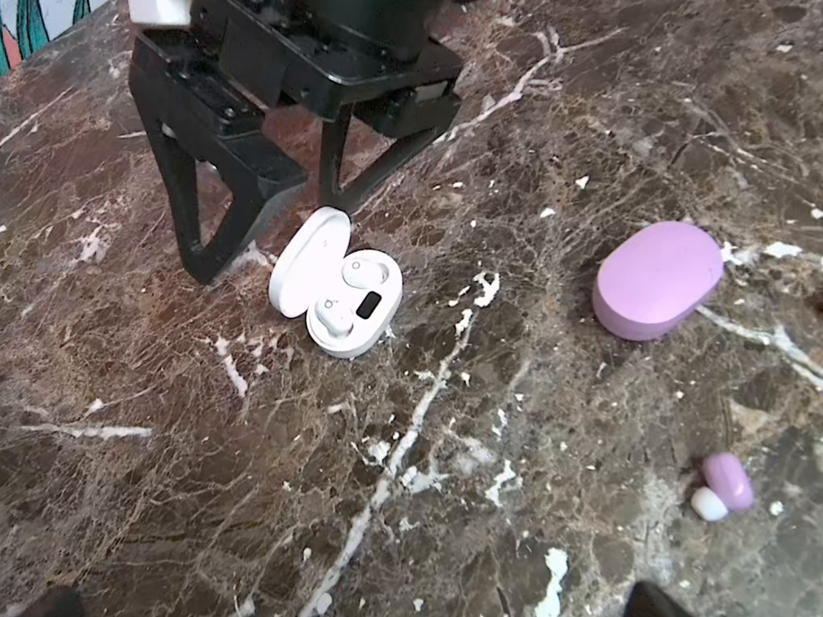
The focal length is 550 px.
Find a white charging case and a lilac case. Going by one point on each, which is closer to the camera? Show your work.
White charging case: pixel (336, 281), depth: about 29.1 cm
Lilac case: pixel (658, 290), depth: about 25.0 cm
Comparison: 25.0 < 29.1
Answer: lilac case
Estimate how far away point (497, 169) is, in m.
0.332
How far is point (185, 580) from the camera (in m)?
0.260
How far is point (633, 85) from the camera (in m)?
0.340
